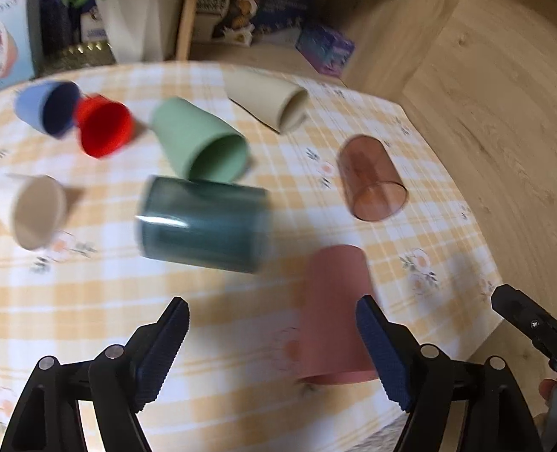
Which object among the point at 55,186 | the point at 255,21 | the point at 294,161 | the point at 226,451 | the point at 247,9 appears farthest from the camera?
the point at 255,21

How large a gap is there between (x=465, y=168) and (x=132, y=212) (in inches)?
23.66

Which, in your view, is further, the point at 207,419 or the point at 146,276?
the point at 146,276

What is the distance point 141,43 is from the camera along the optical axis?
0.339 m

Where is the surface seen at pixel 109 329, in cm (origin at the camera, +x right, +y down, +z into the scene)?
(-13.0, 8.0, 16.0)

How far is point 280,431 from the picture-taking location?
159mm

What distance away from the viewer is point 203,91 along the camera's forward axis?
1.172 feet

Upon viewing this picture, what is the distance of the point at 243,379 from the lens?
0.176 metres

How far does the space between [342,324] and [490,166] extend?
0.489 metres

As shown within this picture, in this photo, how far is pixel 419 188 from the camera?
0.401 meters

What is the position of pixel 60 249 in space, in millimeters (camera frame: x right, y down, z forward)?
(-195, 20, 174)

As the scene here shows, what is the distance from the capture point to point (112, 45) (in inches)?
13.03

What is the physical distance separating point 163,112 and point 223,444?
0.306 metres

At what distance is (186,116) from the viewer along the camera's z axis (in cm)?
22.3

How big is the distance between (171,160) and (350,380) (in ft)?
0.823

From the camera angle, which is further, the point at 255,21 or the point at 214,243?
the point at 255,21

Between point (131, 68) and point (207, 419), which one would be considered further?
point (131, 68)

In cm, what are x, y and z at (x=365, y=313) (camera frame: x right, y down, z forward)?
(3.6, 3.6, 10.0)

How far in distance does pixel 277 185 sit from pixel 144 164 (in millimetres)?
151

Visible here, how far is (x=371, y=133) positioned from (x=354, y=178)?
219 mm

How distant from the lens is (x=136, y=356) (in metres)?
0.062

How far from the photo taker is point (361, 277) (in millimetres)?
191

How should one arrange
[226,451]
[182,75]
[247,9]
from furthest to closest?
[247,9] → [182,75] → [226,451]
